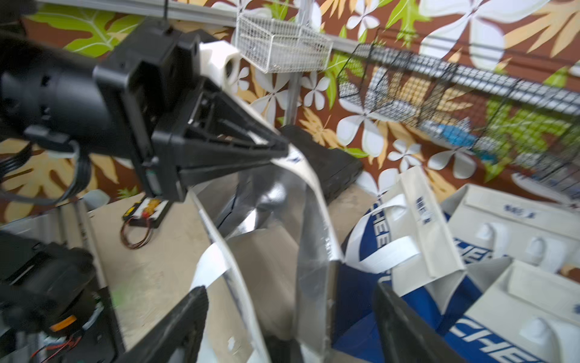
[request] Depth check: which is nearer the camera, the spot at 332,157 or the spot at 499,28?
[reply] spot at 499,28
[request] How far away does the spot at 87,276 sit from the point where this was shot? In centimeters, please.
[reply] 29.2
[request] what is distance of the spot at 255,116 to the camera
In centimeters, please.
[reply] 16.2
[request] From this vantage point, how far off is the spot at 174,101? In centimeters, please.
[reply] 12.2
[request] How far away does the spot at 160,338 sit from the point where this was shot? In centimeters, please.
[reply] 6.4
